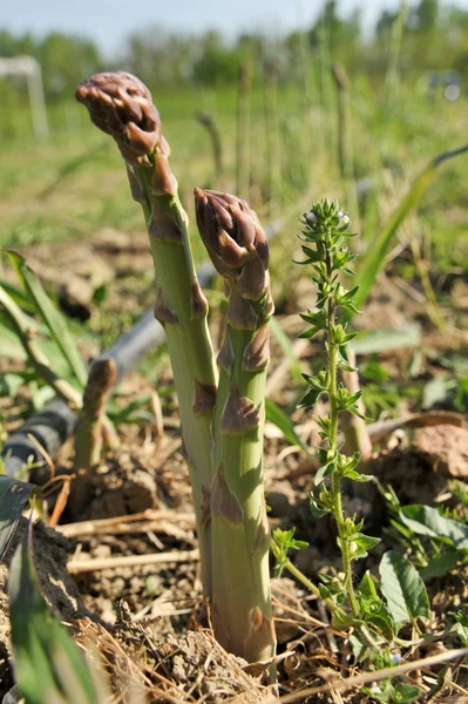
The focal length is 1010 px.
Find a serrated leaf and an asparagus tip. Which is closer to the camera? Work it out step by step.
Serrated leaf: pixel (402, 588), depth ≈ 36.8 cm
Asparagus tip: pixel (123, 113), depth ≈ 30.8 cm
Comparison: 30.8 < 36.8
Closer to the camera: asparagus tip
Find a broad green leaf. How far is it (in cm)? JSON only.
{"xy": [49, 316], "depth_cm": 49.3}
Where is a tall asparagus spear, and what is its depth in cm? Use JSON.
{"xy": [171, 269], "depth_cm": 33.2}
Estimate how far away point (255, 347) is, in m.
0.315
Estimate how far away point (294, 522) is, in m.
0.450
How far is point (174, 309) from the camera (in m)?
0.338
